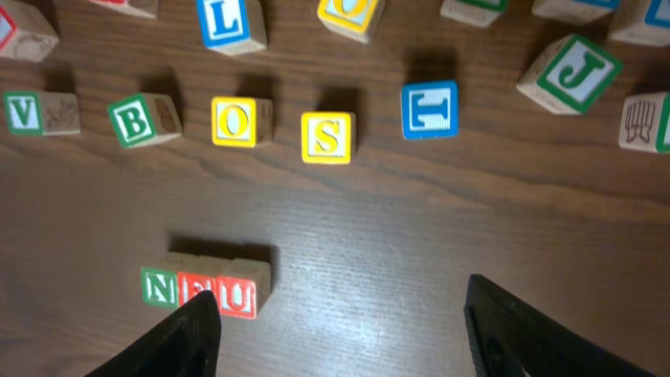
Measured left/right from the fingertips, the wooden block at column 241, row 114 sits 2.2 inches to the left.
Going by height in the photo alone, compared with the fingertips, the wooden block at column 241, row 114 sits higher.
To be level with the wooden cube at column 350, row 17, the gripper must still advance 5.4 inches.
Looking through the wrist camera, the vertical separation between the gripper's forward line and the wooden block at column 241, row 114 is 1.0 inches up.
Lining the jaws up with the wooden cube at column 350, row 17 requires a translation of 0.4 inches to the right and 3.1 inches up.
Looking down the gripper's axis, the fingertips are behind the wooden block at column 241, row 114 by 5.4 inches.
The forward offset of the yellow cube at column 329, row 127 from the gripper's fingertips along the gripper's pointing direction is 5.0 inches.
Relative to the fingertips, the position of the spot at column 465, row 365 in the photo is lower.
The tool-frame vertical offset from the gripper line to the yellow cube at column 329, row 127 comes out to 0.8 inches up.
